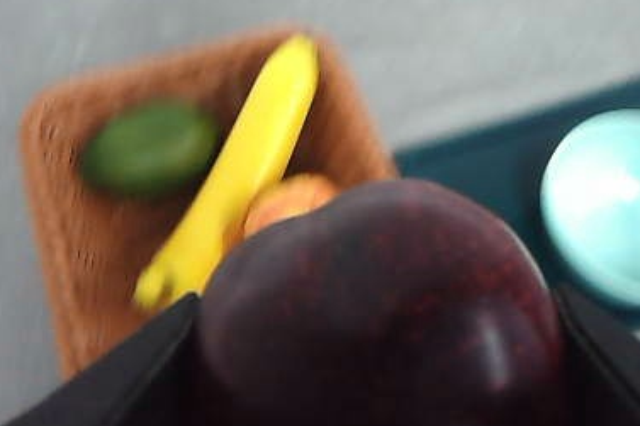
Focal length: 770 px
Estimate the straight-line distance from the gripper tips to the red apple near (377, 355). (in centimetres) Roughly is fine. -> 3 centimetres.
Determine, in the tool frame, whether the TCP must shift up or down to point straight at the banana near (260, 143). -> Down.
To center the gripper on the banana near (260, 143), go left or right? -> Left.
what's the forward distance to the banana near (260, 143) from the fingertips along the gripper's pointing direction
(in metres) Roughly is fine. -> 0.32 metres.
